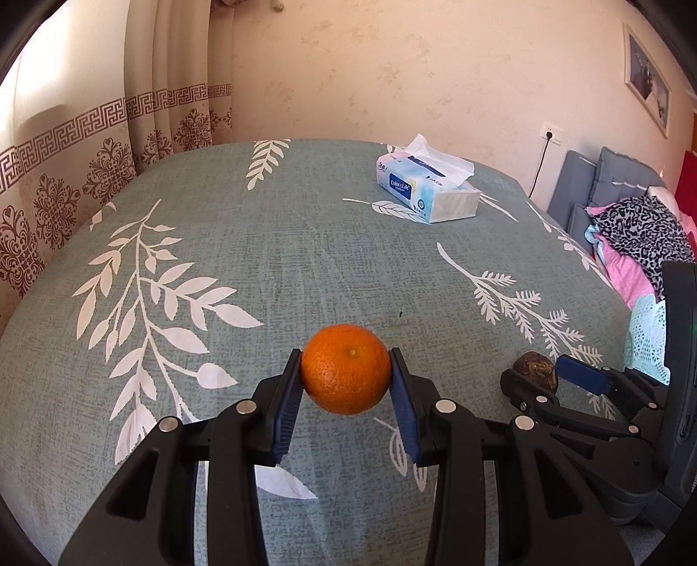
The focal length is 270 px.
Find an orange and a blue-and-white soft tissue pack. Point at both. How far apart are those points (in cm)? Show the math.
Orange: pixel (344, 362), depth ≈ 10.1 cm
Blue-and-white soft tissue pack: pixel (429, 180), depth ≈ 29.0 cm
Difference in the image plane ≈ 18.6 cm
Depth difference = 29.0 − 10.1 = 18.9 cm
Distance = √(difference in the image plane² + depth difference²) = √(18.6² + 18.9²) = 26.5 cm
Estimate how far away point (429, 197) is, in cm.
28.4
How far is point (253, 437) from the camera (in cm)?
6.7
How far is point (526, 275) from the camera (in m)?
0.25
